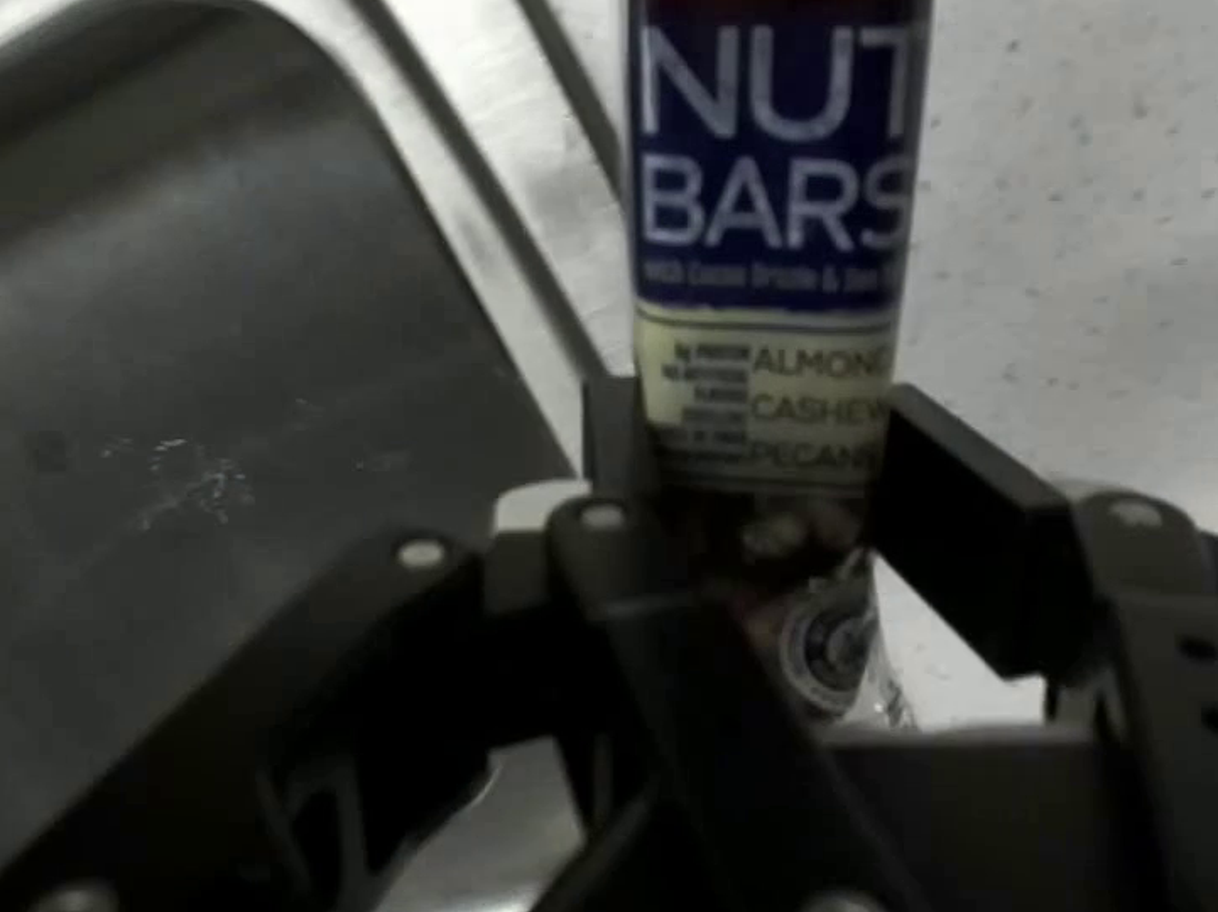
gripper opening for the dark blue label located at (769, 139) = 1.2 inches
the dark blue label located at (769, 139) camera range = 5.1 inches
